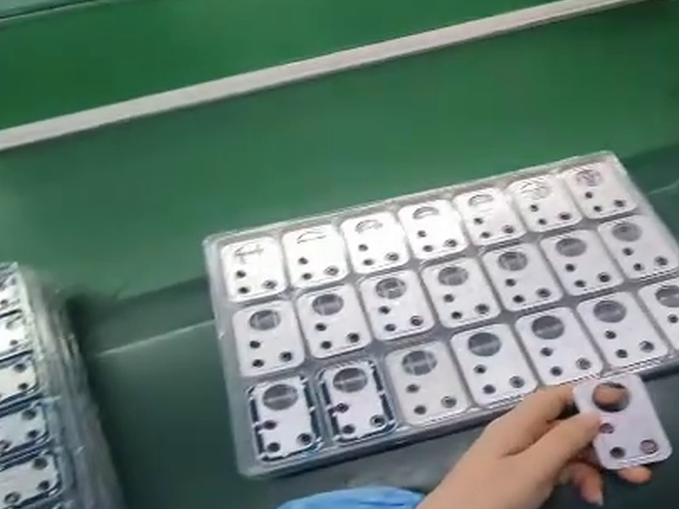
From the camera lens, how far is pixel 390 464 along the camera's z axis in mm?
333

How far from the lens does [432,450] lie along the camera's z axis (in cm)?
33.0

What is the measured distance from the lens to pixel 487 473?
0.24m

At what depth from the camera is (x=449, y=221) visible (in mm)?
406

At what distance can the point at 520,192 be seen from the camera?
40.2 centimetres

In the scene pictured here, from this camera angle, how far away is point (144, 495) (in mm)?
374

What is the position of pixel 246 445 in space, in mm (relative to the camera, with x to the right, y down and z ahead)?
(-52, 150, 338)

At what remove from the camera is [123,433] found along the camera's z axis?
404 millimetres

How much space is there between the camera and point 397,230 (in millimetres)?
417

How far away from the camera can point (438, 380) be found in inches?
12.96

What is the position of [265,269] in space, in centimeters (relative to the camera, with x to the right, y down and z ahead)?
(-4.7, 1.6, 42.6)
